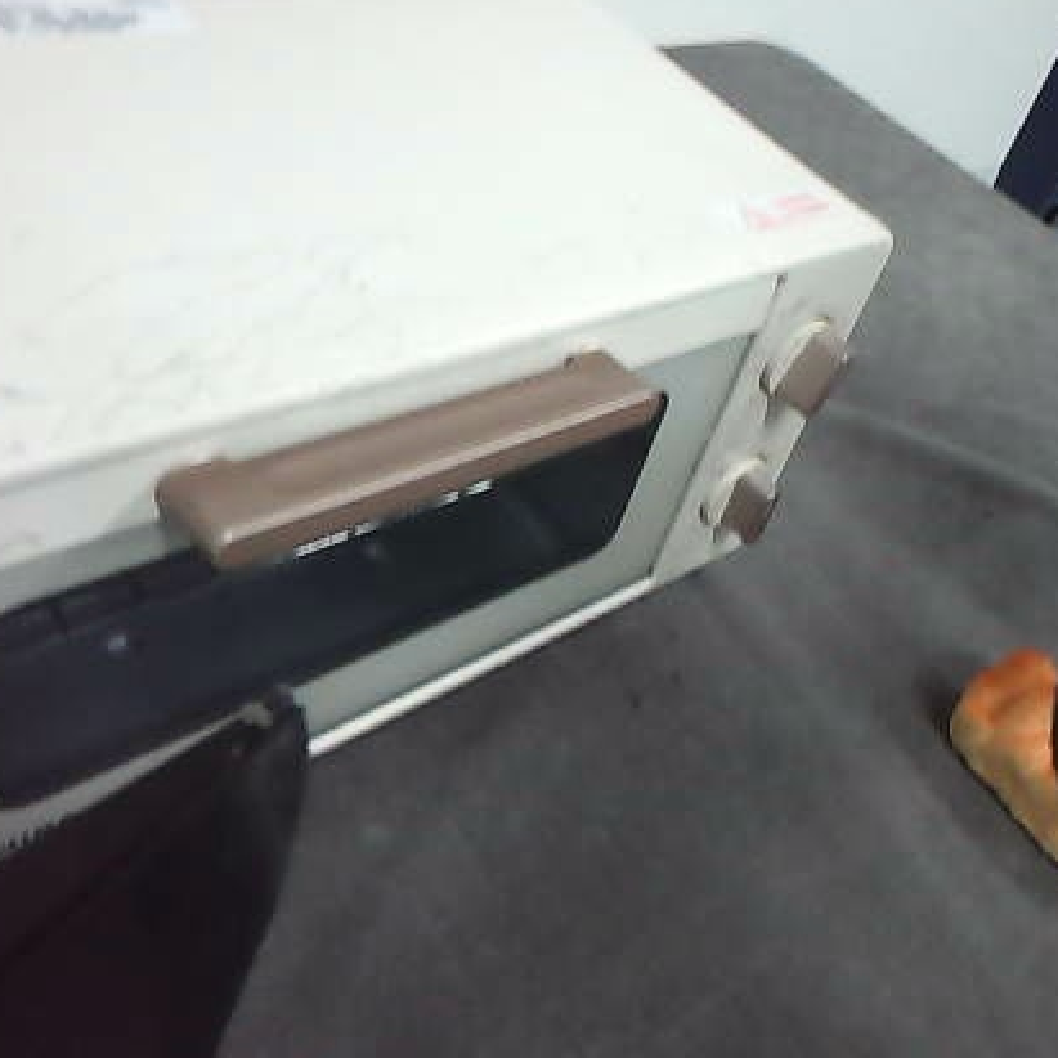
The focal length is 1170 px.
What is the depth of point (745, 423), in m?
0.464
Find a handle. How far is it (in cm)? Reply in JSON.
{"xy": [248, 510], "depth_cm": 26.3}
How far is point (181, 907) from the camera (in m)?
0.097
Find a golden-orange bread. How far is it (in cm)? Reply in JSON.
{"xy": [1005, 711], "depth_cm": 51.6}
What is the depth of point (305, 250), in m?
0.318
